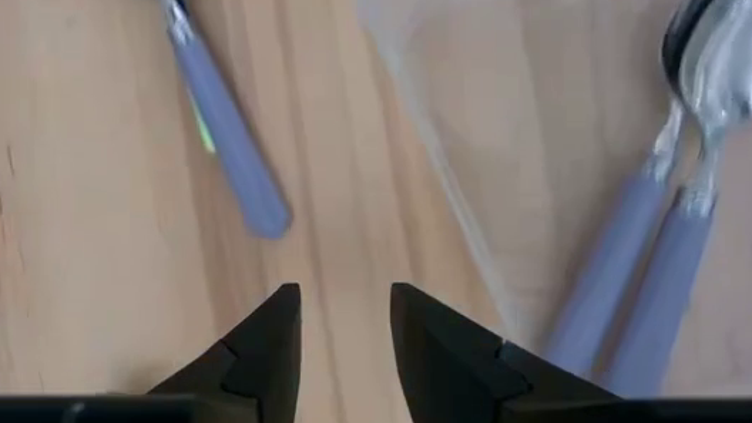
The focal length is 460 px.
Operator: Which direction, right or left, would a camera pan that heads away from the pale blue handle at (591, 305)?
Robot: left
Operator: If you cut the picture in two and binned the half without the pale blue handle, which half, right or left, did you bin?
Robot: left
